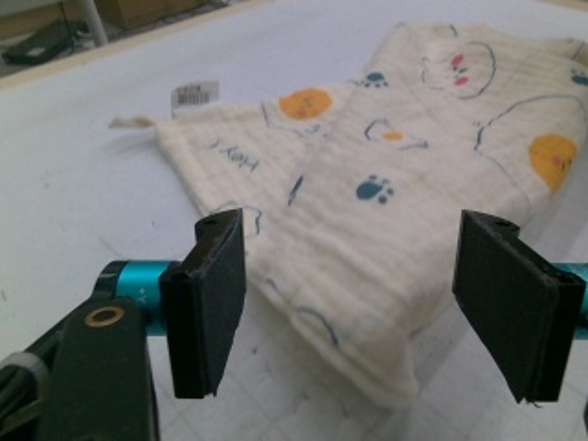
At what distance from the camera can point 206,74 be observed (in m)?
0.307

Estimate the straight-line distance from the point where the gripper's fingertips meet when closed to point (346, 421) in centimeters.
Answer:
6.1

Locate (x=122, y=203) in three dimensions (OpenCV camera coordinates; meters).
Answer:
(-0.088, -0.009, 0.209)

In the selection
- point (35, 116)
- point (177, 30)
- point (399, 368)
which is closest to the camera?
point (399, 368)

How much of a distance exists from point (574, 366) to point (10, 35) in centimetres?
256.7

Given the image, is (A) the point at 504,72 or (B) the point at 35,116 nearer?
(A) the point at 504,72

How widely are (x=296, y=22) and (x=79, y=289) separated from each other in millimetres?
311

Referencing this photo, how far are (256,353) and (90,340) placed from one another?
0.092 metres

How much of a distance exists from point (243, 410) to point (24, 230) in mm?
143

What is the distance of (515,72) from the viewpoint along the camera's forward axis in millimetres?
217

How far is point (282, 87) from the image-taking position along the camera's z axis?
0.289 m

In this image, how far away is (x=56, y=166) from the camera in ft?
0.767

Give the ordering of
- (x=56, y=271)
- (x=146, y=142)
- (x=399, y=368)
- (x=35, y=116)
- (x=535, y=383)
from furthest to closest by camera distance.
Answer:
(x=35, y=116), (x=146, y=142), (x=56, y=271), (x=399, y=368), (x=535, y=383)

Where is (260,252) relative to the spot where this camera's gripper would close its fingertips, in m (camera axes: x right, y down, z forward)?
(-0.029, 0.006, 0.052)

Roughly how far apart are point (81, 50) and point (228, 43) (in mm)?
1830

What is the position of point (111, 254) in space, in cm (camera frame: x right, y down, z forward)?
(-8.3, 1.5, 18.5)

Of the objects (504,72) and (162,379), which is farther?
(504,72)

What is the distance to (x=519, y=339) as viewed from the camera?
7.2 centimetres

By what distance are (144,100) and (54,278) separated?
0.499 feet

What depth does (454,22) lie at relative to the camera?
1.203ft

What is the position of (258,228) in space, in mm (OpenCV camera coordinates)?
(-16, 4, 181)

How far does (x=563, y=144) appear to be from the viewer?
0.182 meters

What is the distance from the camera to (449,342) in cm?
14.6

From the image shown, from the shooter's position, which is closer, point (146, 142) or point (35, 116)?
point (146, 142)

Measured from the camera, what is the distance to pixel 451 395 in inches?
5.23

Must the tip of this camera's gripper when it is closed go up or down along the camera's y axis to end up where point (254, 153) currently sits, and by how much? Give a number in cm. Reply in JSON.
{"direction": "up", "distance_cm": 4.5}

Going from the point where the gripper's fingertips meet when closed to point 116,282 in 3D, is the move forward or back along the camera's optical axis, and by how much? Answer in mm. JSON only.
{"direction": "back", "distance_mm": 33}
